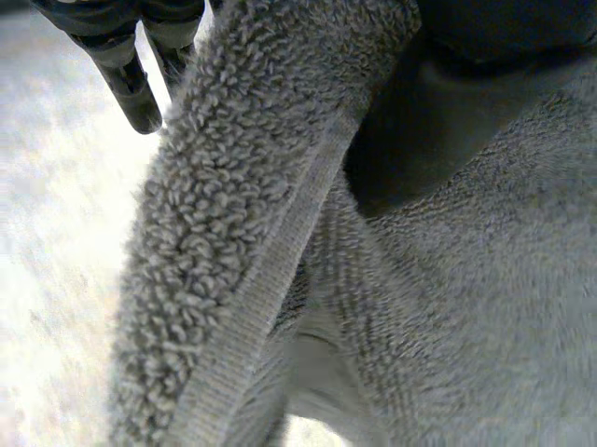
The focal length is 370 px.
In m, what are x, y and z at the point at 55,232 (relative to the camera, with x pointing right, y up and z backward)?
(-0.637, -0.015, -0.949)

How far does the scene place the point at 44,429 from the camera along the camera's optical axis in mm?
883

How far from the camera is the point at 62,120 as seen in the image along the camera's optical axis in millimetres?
995

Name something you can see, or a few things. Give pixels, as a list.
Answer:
- grey terry towel (234, 234)

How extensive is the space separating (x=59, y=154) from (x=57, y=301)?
392 mm

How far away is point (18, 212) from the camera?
37.23 inches

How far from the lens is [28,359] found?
0.902 metres

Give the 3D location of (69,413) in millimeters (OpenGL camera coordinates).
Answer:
(-567, -461, -895)

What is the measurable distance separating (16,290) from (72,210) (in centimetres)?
23.8

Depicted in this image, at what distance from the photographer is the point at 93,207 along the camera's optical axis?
0.968 meters

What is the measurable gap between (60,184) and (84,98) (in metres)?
0.255

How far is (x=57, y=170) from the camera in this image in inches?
38.29

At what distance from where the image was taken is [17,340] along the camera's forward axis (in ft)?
2.972

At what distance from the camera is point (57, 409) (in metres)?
0.893

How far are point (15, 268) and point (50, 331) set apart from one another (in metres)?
0.187
